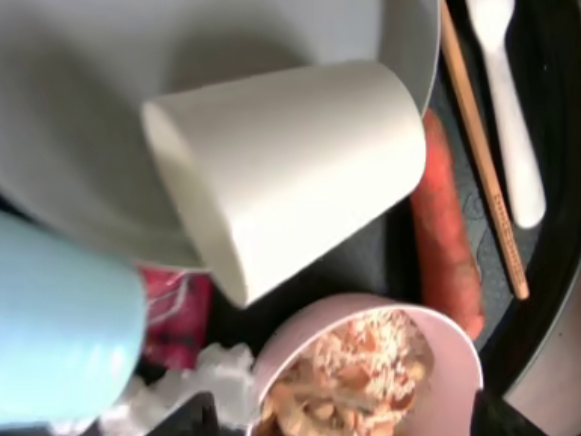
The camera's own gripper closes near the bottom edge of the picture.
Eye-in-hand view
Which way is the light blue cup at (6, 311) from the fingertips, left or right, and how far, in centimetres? Left: 9.5 centimetres.
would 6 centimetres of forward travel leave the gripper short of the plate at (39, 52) Yes.
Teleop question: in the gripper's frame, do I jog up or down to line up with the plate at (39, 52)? Up.
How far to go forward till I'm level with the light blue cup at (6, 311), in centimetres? 4.3 centimetres.
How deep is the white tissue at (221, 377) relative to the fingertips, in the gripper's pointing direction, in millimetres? 79 millimetres.
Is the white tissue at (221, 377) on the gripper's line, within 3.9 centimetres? No.
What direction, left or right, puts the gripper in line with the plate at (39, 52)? Left.
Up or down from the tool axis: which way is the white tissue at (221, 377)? Down.
